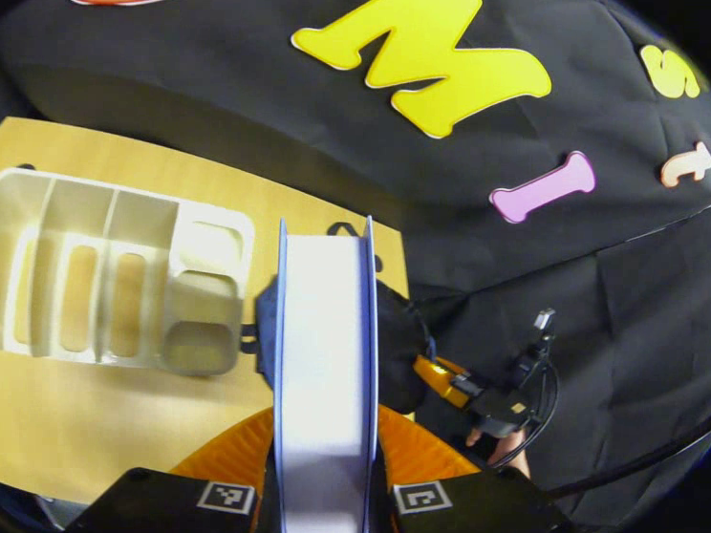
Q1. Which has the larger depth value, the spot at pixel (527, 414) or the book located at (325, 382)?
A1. spot at pixel (527, 414)

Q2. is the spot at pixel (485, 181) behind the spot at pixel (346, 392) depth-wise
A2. yep

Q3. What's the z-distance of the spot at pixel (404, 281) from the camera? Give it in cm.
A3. 88.2

